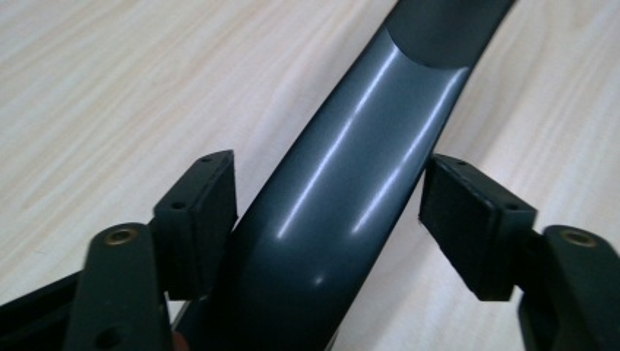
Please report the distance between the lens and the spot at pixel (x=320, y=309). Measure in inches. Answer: 3.6 in.
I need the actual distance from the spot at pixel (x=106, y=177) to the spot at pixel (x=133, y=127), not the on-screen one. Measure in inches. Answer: 1.2 in.
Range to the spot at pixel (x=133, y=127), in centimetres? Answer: 18.0 cm.
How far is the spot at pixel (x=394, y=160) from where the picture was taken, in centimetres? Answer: 9.8 cm.
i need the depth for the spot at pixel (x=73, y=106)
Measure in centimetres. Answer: 18.3 cm.
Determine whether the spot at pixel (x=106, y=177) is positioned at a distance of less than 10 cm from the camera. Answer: No.
